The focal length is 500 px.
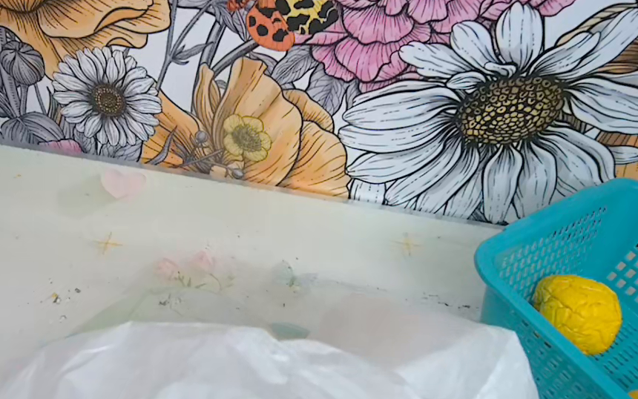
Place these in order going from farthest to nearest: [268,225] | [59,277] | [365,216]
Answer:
[365,216], [268,225], [59,277]

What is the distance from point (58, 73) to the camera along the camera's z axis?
0.553 m

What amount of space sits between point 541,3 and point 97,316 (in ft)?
1.619

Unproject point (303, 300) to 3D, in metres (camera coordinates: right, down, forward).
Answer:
(-0.019, 0.095, 0.492)

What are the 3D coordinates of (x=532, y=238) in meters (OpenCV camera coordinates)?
(0.186, 0.034, 0.474)

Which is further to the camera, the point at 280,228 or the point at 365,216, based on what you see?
the point at 365,216

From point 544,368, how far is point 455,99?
276 millimetres

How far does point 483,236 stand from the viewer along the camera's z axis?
621mm

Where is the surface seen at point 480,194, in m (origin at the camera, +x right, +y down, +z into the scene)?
(0.190, -0.003, 0.641)

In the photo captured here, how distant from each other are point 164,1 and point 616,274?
1.788ft

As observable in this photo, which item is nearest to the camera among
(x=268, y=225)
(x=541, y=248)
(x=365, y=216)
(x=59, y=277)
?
(x=59, y=277)

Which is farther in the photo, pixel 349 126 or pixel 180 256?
pixel 349 126

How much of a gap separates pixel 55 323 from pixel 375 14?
40.8 cm

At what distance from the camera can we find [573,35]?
53.1cm

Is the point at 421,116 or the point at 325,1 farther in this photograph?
the point at 421,116

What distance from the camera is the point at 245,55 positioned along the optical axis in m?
0.541

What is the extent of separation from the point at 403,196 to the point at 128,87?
1.158 feet

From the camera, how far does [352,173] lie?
24.61 inches

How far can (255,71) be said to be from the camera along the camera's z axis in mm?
552

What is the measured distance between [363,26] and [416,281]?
250 mm

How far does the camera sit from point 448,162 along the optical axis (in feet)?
2.020

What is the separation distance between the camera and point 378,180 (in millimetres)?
633

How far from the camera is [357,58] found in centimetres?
54.3
